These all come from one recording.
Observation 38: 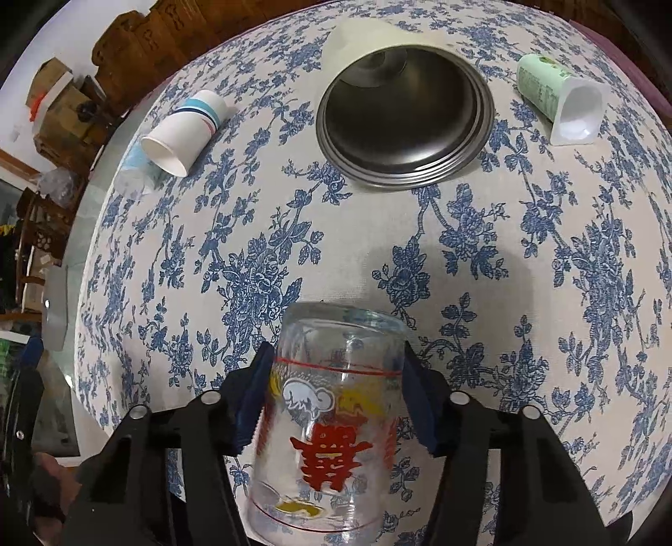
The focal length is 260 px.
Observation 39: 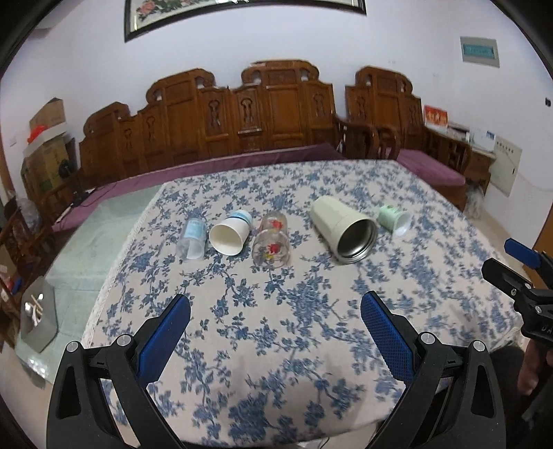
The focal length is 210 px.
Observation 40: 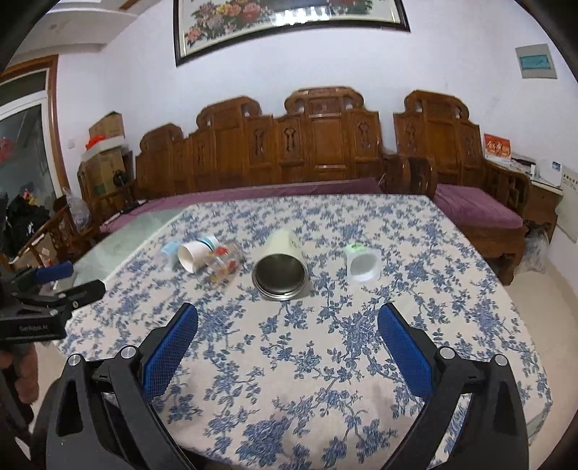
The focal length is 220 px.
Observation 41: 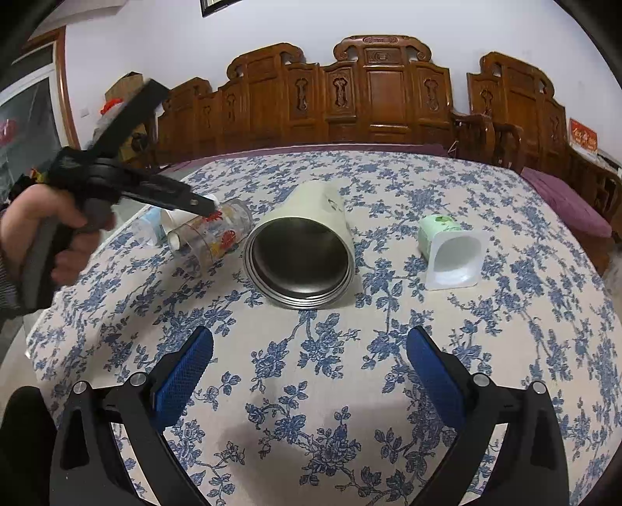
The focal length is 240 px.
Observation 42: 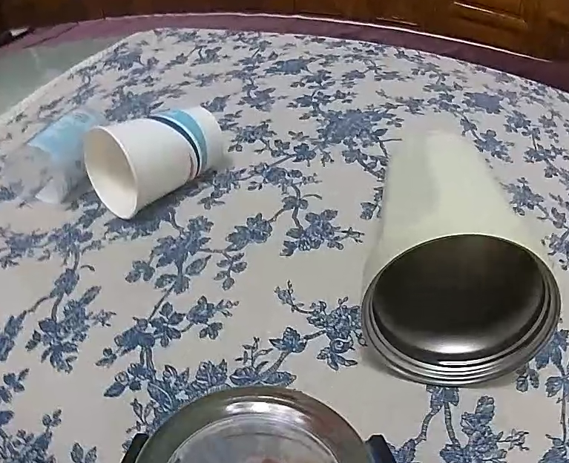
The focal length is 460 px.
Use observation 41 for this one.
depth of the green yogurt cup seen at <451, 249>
0.19 m
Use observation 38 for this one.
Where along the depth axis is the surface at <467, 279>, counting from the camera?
0.12 m
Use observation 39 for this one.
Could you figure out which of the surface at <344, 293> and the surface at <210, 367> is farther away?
the surface at <344, 293>
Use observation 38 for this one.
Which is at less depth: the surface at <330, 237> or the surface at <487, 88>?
the surface at <487, 88>
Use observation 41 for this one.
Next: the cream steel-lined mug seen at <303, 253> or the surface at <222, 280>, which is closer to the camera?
the cream steel-lined mug seen at <303, 253>
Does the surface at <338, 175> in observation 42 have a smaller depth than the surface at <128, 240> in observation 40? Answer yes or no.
yes
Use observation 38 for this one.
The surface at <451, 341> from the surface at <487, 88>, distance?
0.13 m
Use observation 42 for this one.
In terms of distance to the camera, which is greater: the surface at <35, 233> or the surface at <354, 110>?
the surface at <354, 110>
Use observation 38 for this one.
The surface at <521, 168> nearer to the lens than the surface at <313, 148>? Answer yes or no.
yes
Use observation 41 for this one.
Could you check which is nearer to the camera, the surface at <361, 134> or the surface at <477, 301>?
the surface at <477, 301>
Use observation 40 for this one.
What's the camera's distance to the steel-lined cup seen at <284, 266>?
0.40 m
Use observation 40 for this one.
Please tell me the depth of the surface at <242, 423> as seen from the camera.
0.19 m
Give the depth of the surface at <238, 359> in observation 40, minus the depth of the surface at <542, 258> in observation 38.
0.17 m
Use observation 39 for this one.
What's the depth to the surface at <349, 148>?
1.11 m
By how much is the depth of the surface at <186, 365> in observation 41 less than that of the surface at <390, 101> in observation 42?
0.38 m
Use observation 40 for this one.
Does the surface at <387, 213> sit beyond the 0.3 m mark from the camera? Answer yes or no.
yes
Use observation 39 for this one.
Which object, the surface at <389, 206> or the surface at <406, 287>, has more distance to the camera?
the surface at <389, 206>
